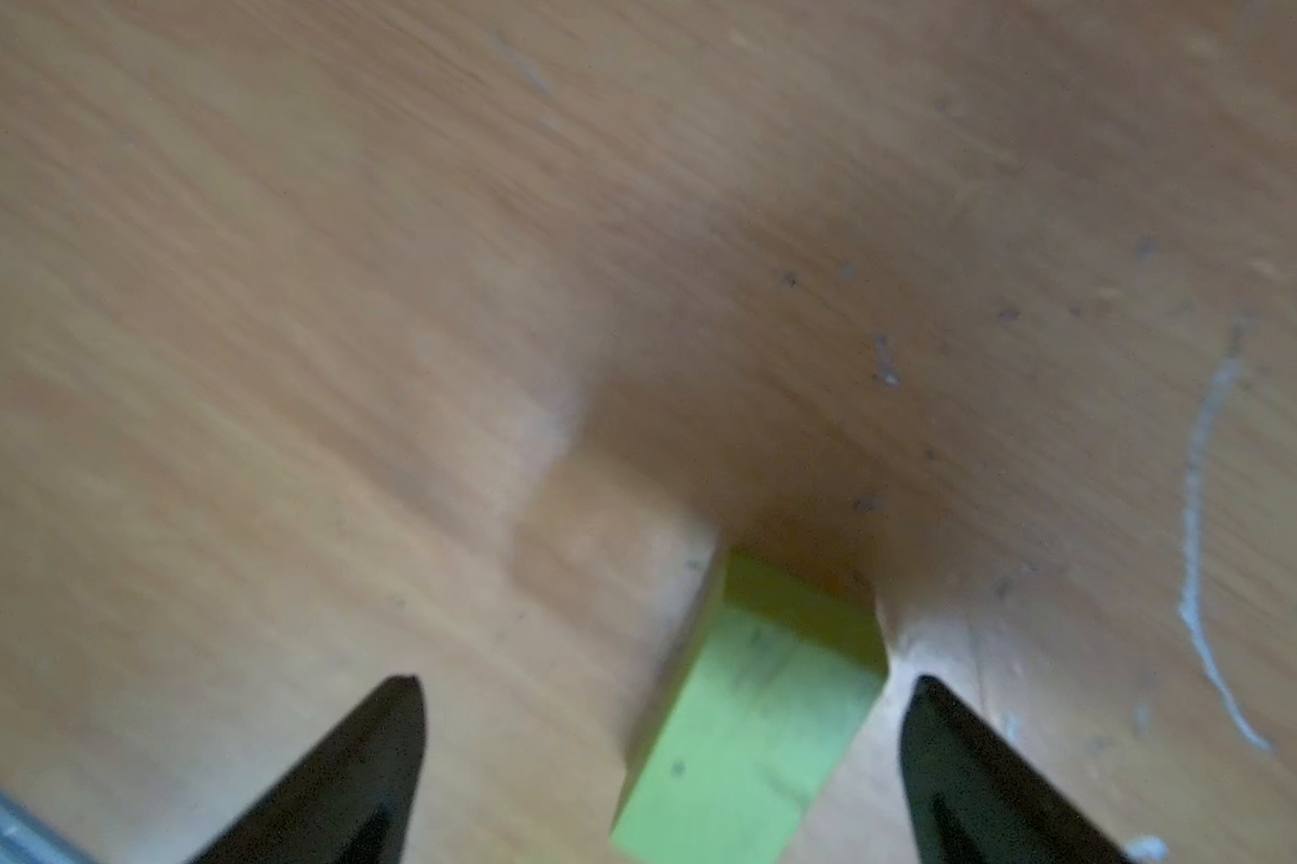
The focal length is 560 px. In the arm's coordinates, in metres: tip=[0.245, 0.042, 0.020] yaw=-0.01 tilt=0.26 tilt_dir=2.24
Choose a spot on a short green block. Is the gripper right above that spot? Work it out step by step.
Short green block: pixel (757, 730)
Going straight down, the gripper lands at: (663, 630)
Offset right in the image ≈ 0.019 m
Offset up in the image ≈ -0.006 m
Image right, in the arm's axes = (cos(yaw), sin(yaw)) = (cos(-0.01), sin(-0.01)) = (1.000, -0.010)
Image up, in the arm's axes = (-sin(yaw), cos(yaw)) = (0.010, 1.000)
Move = offset right × image right + offset up × image up = 0.019 × (1.000, -0.010) + (-0.006) × (0.010, 1.000) = (0.019, -0.006) m
New position = tip + move = (0.245, 0.042) + (0.019, -0.006) = (0.264, 0.036) m
Distance to move = √(0.019² + (-0.006)²) = 0.01992 m
Lined up (within 0.02 m)? 0.01992 < 0.02, so yes
